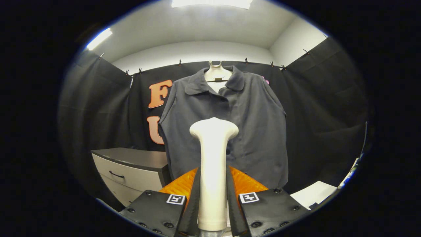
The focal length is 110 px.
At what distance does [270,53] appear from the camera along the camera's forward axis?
1.810m

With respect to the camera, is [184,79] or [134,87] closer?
[184,79]

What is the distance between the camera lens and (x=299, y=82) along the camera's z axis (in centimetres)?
91.0

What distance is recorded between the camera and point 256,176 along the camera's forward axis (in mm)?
301

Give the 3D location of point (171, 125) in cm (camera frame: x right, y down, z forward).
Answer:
(-14.2, 1.1, 34.5)

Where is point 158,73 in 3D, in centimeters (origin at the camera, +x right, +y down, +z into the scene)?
(-67.2, -69.8, 106.8)

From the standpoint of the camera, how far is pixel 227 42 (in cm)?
173.9

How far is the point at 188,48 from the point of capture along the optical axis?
5.297 feet

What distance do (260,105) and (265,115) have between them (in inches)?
1.87

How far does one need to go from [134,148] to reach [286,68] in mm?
2293

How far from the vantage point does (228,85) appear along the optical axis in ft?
1.243

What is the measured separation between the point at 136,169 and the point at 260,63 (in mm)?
1715

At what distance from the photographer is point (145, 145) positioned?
3.243 feet

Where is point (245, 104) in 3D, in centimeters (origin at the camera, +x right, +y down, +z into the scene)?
(11.4, -7.5, 36.7)

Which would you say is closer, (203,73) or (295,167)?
(203,73)

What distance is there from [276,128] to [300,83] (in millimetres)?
1167

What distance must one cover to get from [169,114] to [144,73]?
1.255m

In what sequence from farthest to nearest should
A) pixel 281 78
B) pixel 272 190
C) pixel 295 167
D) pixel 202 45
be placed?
pixel 202 45
pixel 281 78
pixel 295 167
pixel 272 190

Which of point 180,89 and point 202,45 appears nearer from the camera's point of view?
point 180,89

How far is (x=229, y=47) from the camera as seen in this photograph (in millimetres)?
1706

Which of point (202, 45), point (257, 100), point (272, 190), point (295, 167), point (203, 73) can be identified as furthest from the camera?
point (202, 45)

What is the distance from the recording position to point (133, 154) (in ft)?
1.473

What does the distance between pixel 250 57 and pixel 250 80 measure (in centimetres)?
192.0
